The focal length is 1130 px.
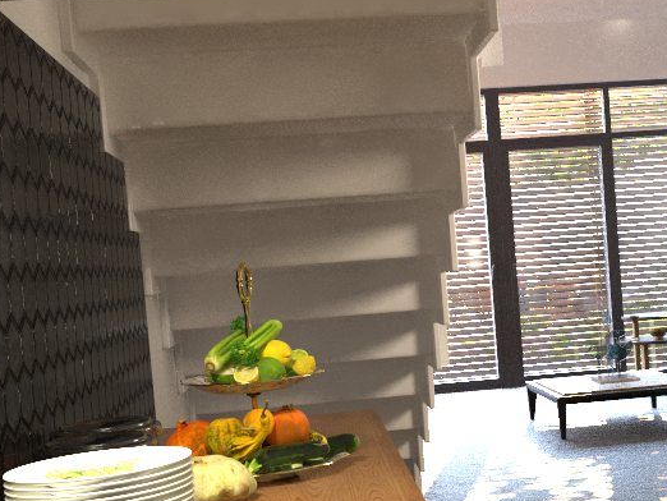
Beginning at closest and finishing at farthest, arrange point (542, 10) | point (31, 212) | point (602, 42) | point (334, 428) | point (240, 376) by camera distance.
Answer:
point (31, 212)
point (240, 376)
point (334, 428)
point (542, 10)
point (602, 42)

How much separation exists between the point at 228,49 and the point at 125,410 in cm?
87

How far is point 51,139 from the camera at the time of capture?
2.10 m

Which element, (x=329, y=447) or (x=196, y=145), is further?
(x=196, y=145)

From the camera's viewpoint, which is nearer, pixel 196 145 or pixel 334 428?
pixel 334 428

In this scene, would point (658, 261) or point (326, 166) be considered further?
point (658, 261)

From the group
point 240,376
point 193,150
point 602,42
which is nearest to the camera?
point 240,376

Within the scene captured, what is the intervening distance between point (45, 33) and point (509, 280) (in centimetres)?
902

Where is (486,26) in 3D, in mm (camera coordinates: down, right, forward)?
(-481, 329, 2452)

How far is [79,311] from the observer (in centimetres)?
221

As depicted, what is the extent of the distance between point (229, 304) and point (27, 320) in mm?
1822

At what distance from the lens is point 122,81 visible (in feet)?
8.95

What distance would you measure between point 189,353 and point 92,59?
1.50 meters

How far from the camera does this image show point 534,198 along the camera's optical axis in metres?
11.0

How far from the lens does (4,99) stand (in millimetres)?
1785

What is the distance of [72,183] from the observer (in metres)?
2.25

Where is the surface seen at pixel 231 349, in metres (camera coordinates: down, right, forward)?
(0.19, -0.19, 2.19)

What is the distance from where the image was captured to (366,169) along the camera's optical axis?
303 cm

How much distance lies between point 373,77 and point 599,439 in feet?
17.4

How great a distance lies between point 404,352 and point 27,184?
2207mm

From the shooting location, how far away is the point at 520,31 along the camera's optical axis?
35.8ft

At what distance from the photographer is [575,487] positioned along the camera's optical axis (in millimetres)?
5991

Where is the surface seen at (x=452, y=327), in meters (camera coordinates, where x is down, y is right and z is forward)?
(0.75, 1.17, 11.00)
